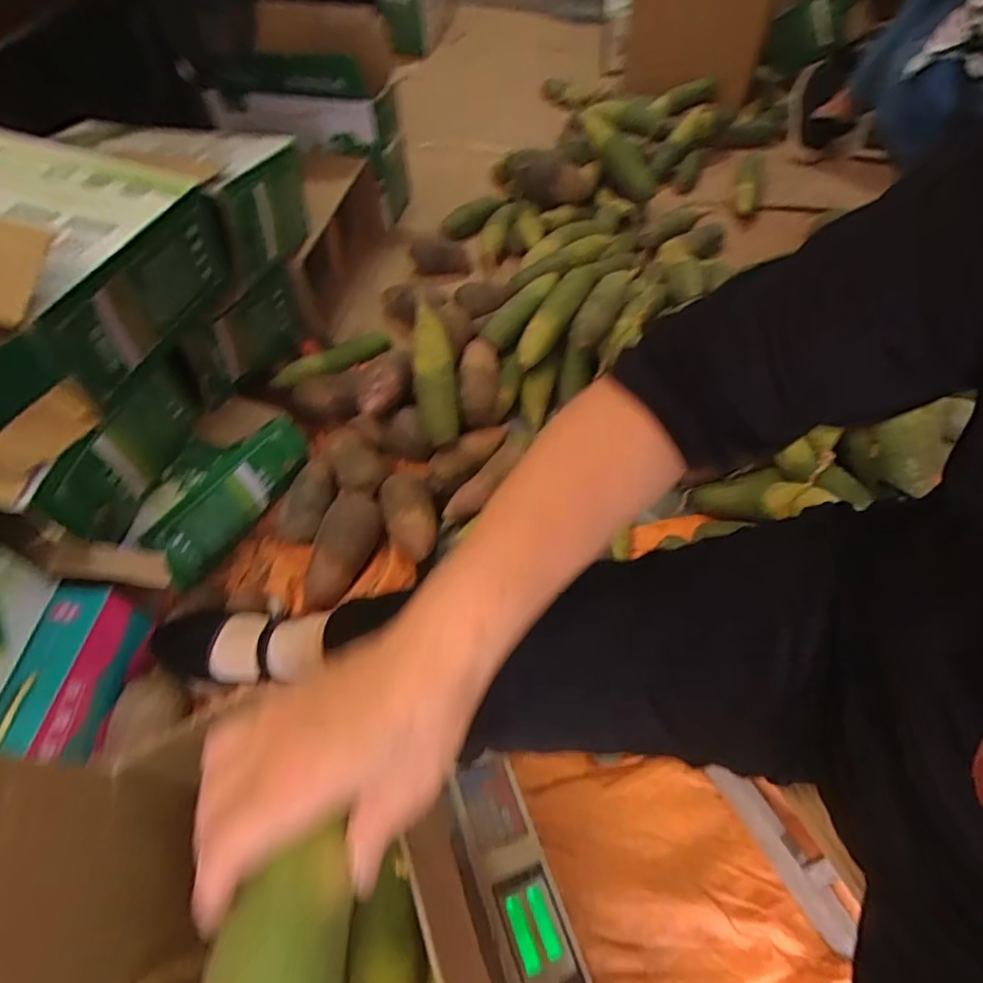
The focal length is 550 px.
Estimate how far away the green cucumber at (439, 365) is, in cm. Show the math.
Endpoints: (427, 302), (439, 447)
True span ≈ 21.9 cm
Apparent span = √((439 - 427)² + (447 - 302)²) = 145 px
Depth = focal length · true span / apparent span = 550 · 21.9 / 145 = 83.1 cm
